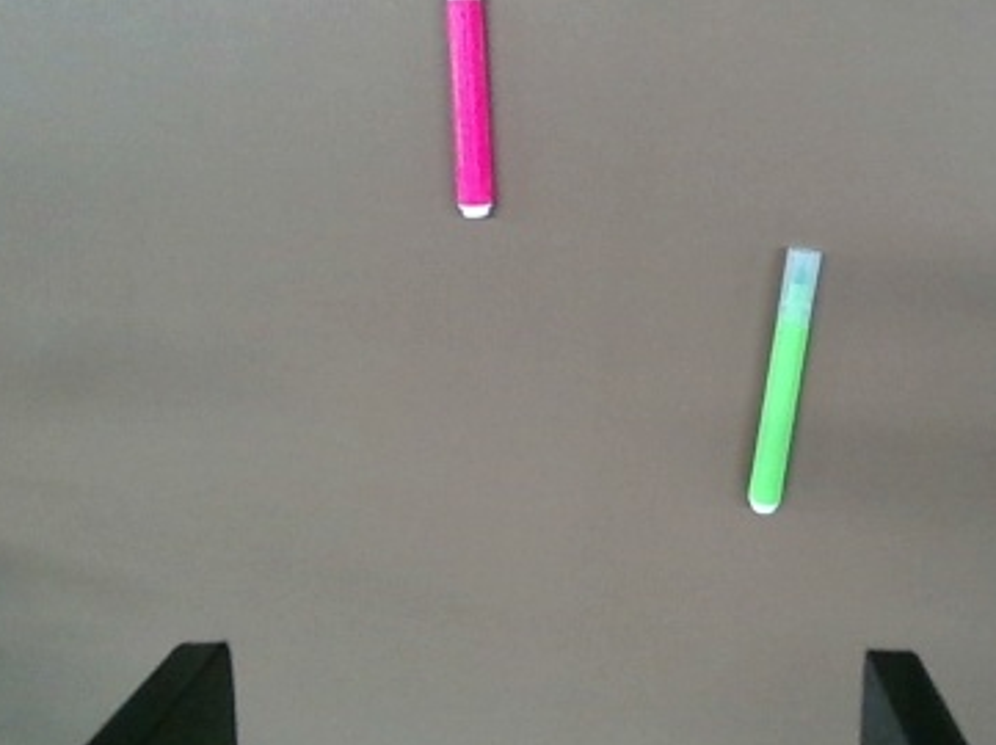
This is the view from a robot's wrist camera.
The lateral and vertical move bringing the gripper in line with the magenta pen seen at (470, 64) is 5.8 cm left and 12.3 cm up.
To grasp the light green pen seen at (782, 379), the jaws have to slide right.
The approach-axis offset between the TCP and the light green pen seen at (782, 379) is 34.5 cm.
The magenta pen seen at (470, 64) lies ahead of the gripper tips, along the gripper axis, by 33.2 cm.
